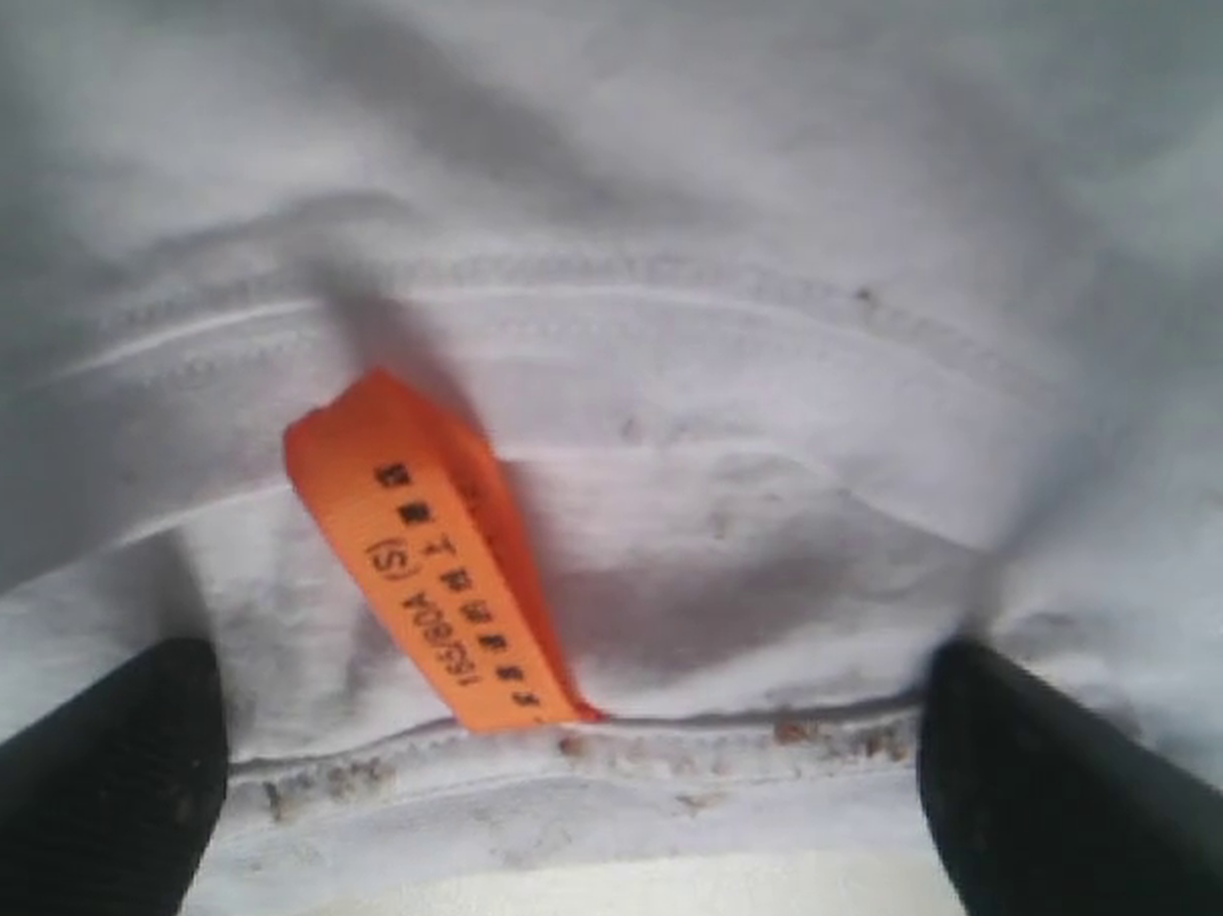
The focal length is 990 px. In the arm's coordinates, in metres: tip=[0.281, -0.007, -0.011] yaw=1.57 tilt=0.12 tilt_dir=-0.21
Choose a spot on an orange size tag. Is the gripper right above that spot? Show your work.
Orange size tag: at (447, 557)
Where the gripper would land: (569, 701)
Gap right in the image: about -0.013 m
Gap up in the image: about 0.028 m
Image right, in the arm's axes = (cos(yaw), sin(yaw)) = (cos(1.57), sin(1.57)) = (0.001, 1.000)
Image up, in the arm's axes = (-sin(yaw), cos(yaw)) = (-1.000, 0.001)
Move = gap right * image right + gap up * image up = -0.013 * (0.001, 1.000) + 0.028 * (-1.000, 0.001) = (-0.028, -0.013) m
New position = tip + move = (0.281, -0.007) + (-0.028, -0.013) = (0.253, -0.020) m
Distance to move = sqrt((-0.028)^2 + (-0.013)^2) = 0.031 m
Lined up (within 0.02 m)? 0.031 >= 0.02, so no
